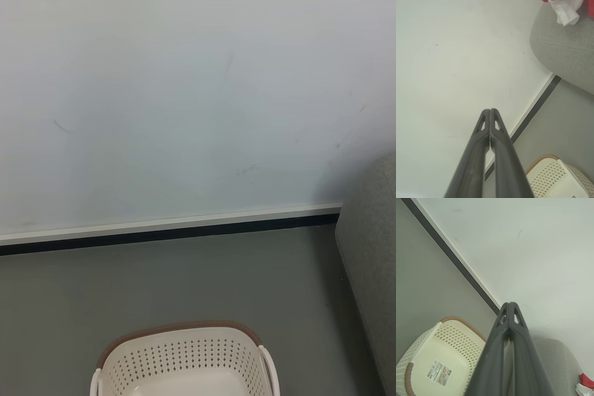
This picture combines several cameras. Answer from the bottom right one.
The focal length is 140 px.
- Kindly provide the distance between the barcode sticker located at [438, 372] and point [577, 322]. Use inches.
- 27.5 in
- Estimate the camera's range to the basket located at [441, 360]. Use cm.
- 49.5 cm
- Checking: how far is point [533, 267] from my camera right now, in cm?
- 58.0 cm
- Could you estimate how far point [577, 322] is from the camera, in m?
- 0.718 m
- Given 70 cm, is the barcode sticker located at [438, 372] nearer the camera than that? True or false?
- true
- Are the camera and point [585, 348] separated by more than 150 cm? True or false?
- false
